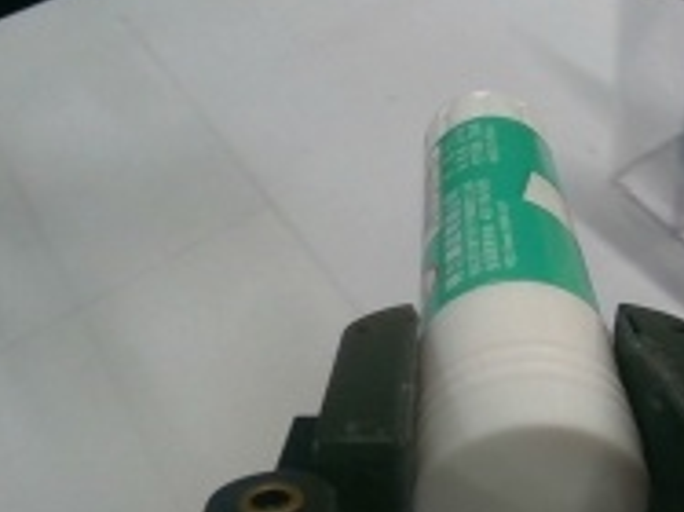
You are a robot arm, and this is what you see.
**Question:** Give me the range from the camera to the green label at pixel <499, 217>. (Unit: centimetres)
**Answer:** roughly 12.3 cm

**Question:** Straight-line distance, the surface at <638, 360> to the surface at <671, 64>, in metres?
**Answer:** roughly 0.201 m

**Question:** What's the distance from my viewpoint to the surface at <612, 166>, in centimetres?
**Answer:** roughly 32.3 cm

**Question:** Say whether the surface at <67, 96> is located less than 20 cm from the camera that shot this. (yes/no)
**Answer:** no

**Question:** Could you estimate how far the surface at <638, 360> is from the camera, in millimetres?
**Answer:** roughly 86 mm

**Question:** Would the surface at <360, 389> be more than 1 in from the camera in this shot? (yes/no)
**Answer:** yes

